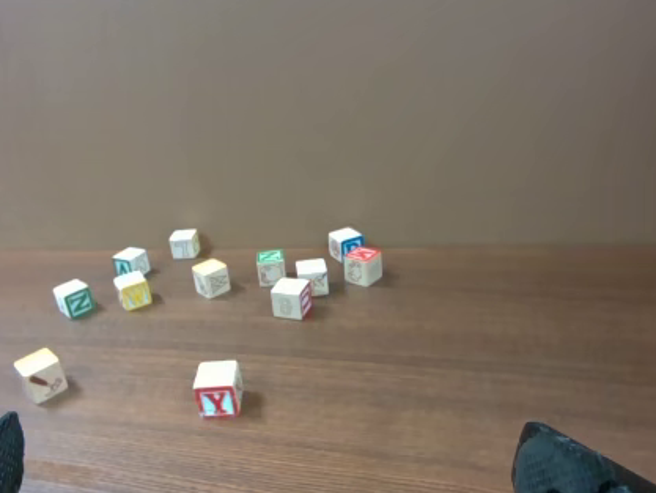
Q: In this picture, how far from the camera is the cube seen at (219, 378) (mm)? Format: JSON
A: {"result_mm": 380}
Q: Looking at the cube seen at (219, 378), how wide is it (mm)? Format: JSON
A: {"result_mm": 36}
